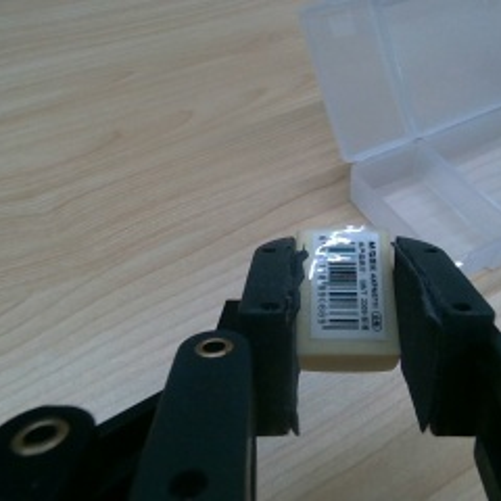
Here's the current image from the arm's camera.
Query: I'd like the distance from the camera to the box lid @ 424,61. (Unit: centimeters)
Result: 22.4 cm.
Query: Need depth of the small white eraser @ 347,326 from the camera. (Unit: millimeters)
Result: 94 mm.
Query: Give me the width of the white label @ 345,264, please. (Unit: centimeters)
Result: 1.5 cm.
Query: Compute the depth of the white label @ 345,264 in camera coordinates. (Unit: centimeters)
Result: 10.6 cm.
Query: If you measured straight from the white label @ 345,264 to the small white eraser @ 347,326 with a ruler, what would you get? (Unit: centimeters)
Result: 1.7 cm.
